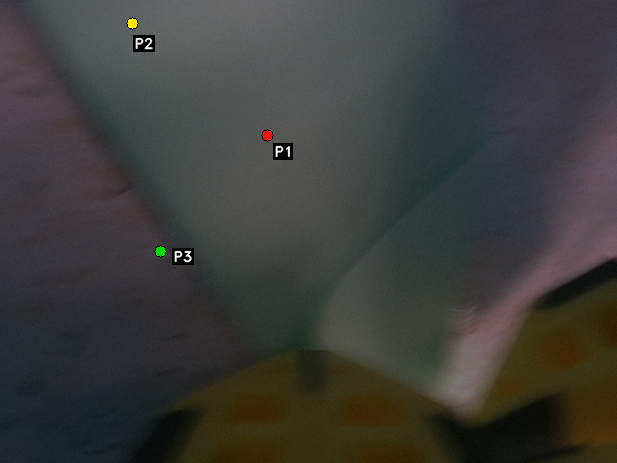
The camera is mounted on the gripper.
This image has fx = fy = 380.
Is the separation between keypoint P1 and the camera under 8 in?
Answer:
Yes.
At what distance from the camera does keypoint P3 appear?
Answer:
Keypoint P3 appears at a camera distance of 3.0 in.
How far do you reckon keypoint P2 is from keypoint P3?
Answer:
The estimated distance from keypoint P3 to keypoint P2 is 1.7 in.
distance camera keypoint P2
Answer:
The z-distance from the camera to keypoint P2 is 2.7 in.
